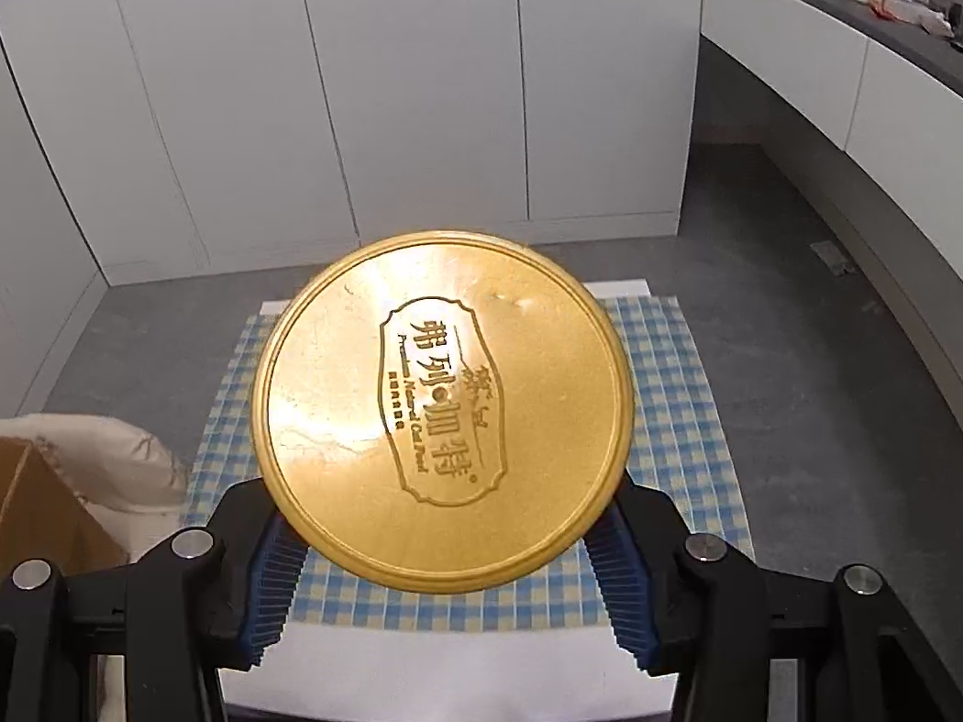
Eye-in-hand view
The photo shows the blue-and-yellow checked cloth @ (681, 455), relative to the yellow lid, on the right.
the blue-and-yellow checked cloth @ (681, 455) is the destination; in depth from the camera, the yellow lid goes farther
